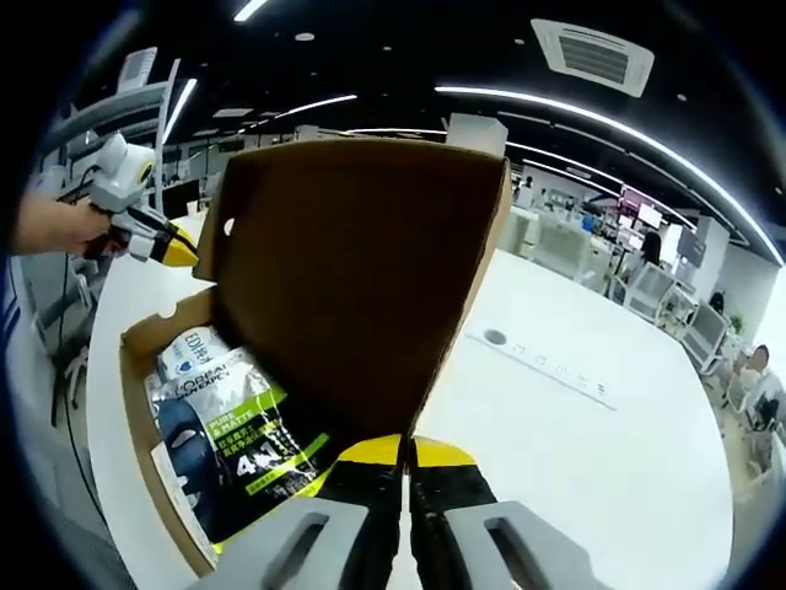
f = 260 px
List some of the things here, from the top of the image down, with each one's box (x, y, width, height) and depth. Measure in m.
- office chair: [531, 215, 60, 65], 1.729 m
- white power strip panel: [464, 328, 154, 83], 0.365 m

